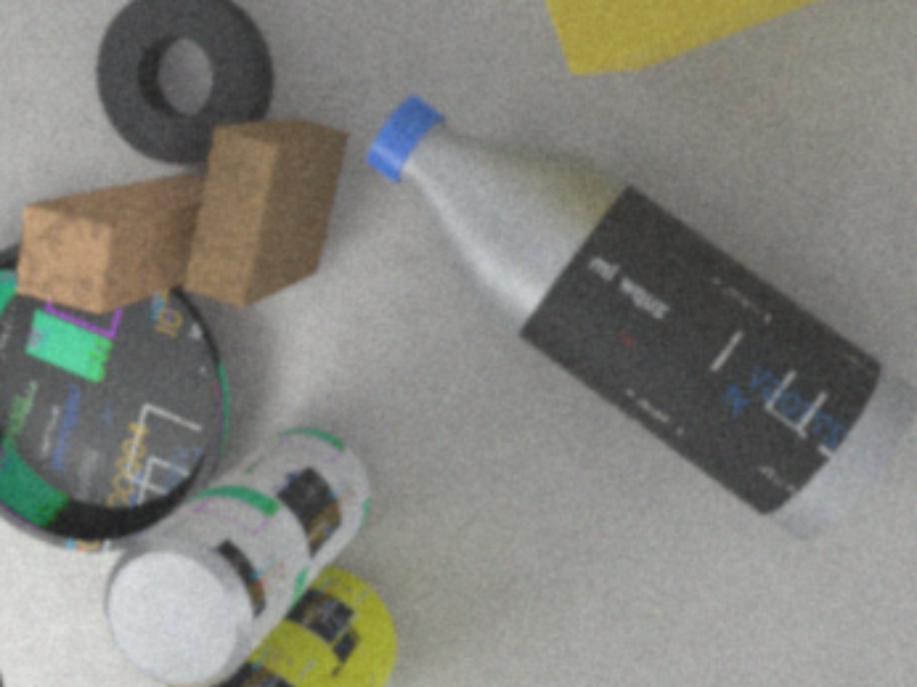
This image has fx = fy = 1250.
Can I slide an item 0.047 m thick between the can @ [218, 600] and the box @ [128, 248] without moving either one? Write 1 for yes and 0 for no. 1
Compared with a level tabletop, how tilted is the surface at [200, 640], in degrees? 0°
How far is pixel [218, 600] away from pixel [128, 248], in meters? 0.119 m
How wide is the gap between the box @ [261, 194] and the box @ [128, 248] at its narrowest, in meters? 0.010 m
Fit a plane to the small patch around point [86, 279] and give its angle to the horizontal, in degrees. 0°
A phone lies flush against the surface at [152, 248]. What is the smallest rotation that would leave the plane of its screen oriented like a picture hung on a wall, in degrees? 0°
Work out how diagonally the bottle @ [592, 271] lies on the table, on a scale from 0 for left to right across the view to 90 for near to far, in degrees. 35°
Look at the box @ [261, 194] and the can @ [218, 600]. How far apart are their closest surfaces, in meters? 0.065 m
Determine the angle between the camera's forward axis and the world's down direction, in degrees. 18°
